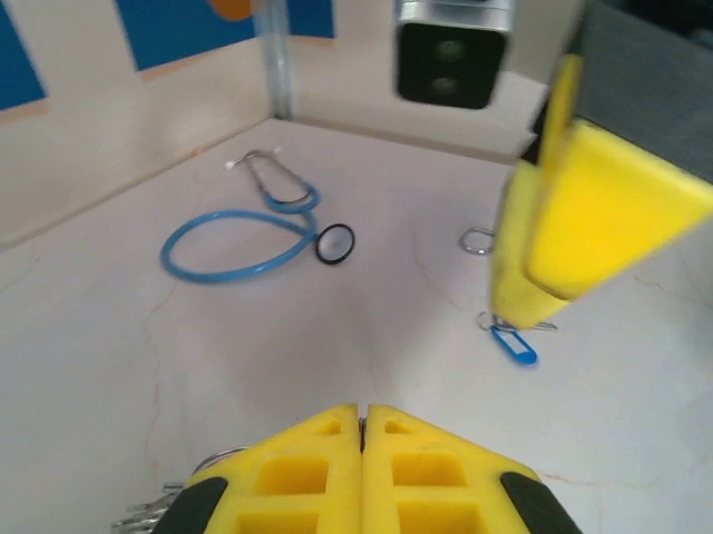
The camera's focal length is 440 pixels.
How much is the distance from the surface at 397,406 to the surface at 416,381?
2.7 cm
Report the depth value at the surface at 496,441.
29.3 cm
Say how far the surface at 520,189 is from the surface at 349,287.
27.6 cm
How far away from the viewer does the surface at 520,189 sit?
15.7 cm
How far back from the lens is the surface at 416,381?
33.3 cm
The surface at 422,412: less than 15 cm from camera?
no
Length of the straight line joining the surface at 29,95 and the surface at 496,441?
60.3 cm
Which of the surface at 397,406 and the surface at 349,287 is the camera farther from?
the surface at 349,287
